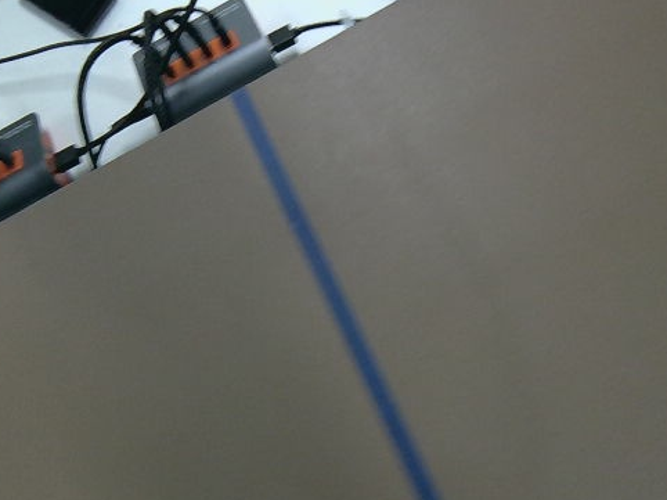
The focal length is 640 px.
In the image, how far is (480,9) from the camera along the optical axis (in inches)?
13.55

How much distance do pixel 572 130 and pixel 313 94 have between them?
0.138 metres

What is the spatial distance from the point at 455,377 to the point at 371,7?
27.3cm

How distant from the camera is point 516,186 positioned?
327 millimetres

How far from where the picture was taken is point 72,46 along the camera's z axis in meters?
0.488

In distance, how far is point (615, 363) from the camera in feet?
1.010

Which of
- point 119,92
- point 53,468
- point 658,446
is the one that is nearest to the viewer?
point 658,446

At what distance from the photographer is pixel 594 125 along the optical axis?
0.327 metres

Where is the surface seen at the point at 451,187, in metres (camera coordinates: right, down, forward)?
(0.061, -0.032, 0.332)

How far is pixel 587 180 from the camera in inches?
12.71

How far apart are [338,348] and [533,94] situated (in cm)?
16.6

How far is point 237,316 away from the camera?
33.7cm

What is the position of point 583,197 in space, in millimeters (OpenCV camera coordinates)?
(126, -27, 322)

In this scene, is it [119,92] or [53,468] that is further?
[119,92]

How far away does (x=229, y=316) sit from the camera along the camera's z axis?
33.8 centimetres

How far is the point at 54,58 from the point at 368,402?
365 mm

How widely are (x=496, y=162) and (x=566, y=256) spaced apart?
0.195 feet

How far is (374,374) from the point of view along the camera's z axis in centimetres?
32.3

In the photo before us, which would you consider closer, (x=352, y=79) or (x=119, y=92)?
(x=352, y=79)

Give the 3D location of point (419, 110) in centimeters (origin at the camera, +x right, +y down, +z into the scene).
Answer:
(4.6, -7.5, 34.0)

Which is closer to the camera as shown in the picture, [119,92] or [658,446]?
[658,446]

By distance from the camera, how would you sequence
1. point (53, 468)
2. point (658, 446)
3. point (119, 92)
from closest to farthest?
point (658, 446) < point (53, 468) < point (119, 92)

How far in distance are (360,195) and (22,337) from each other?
200 mm
